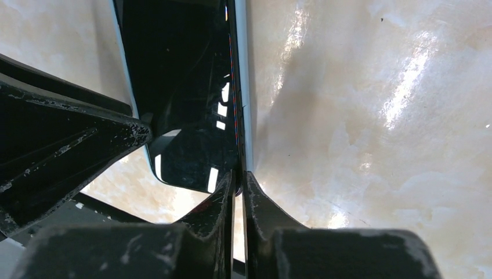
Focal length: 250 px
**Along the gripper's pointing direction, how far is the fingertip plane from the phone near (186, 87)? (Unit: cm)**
3.5 centimeters.

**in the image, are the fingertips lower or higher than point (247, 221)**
Higher.

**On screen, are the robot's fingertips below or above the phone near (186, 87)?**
Below.

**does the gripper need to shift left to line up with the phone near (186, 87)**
Yes.

